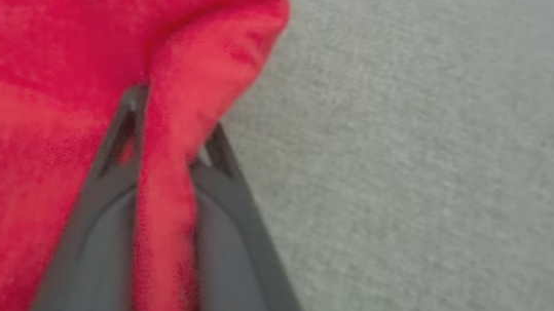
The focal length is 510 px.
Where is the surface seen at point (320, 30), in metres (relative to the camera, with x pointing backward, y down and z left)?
(-0.181, -0.045, -0.015)

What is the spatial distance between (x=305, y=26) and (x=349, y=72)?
0.024 m

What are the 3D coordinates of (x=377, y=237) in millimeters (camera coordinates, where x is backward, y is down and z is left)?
(-139, 20, -24)

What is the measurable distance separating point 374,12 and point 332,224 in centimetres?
9.5

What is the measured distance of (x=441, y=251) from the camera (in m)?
0.142

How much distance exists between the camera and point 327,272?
0.130m

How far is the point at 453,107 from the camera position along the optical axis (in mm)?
174

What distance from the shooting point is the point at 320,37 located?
0.178m

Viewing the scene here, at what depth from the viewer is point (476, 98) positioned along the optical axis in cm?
18.1

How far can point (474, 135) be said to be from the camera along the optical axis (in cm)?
16.9

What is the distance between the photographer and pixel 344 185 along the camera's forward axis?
0.145 meters

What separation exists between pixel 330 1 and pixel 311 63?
0.038 metres

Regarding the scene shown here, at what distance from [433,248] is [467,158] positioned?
3.5cm

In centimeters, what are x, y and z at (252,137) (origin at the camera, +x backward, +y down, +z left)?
(-14.5, -0.5, 0.7)

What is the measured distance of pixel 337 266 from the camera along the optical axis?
13.2 cm

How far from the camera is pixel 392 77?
0.576 ft

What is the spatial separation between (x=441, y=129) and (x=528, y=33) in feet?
0.259
